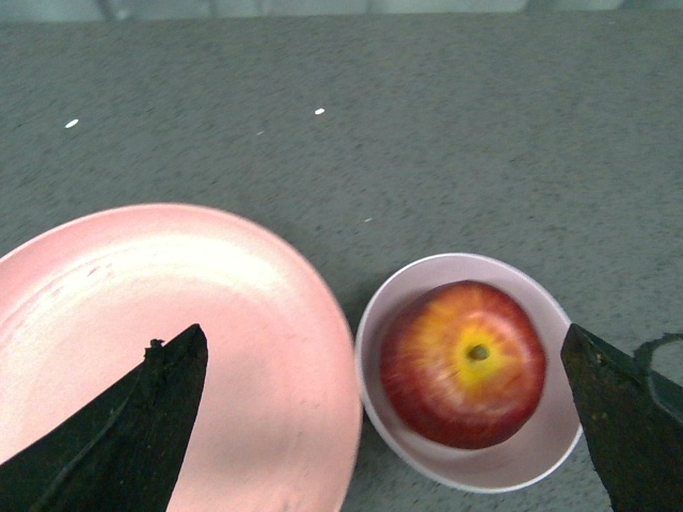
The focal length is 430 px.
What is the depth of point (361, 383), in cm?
20.8
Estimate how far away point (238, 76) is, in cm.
36.2
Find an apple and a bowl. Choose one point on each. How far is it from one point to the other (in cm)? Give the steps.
Apple: pixel (463, 356), depth ~ 19.3 cm
Bowl: pixel (513, 464), depth ~ 20.8 cm
Difference across the image ~ 6.4 cm
Depth difference = 20.8 - 19.3 = 1.5 cm
Distance = sqrt(difference across the image**2 + depth difference**2) = sqrt(6.4**2 + 1.5**2) = 6.6 cm
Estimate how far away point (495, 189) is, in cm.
33.0
